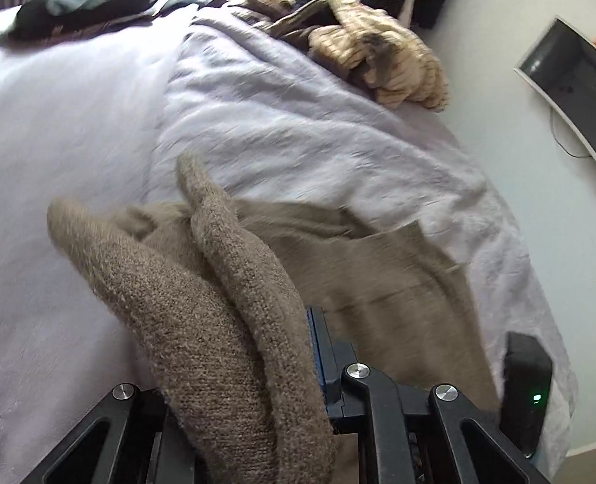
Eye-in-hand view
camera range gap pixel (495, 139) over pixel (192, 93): 0.757 meters
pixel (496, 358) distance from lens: 0.302 meters
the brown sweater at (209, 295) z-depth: 0.075 meters
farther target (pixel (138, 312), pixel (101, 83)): pixel (101, 83)
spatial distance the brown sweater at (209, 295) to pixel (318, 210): 0.229 meters
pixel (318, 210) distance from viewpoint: 0.294 meters
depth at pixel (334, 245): 0.285 meters
